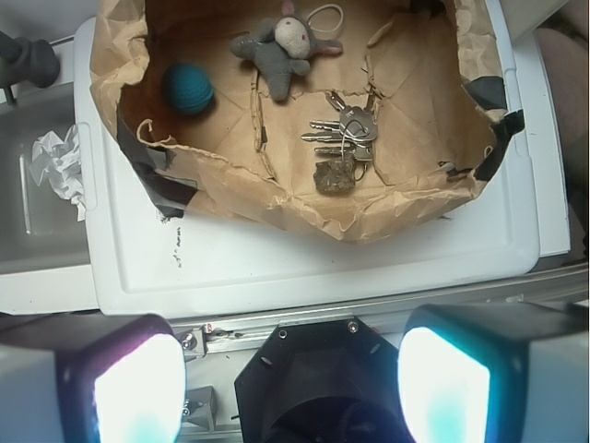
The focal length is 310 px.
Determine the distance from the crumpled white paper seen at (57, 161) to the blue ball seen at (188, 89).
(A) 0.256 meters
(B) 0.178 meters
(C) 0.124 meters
(B) 0.178 meters
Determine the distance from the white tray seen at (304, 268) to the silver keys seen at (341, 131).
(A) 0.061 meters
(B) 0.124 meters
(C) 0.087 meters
(B) 0.124 meters
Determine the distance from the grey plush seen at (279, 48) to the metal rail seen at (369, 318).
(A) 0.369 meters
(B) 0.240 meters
(B) 0.240 meters
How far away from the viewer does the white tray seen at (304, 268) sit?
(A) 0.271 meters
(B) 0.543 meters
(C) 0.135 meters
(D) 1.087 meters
(A) 0.271 meters
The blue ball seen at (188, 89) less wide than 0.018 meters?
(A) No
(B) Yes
(A) No
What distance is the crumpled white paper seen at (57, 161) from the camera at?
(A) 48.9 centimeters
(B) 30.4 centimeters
(B) 30.4 centimeters
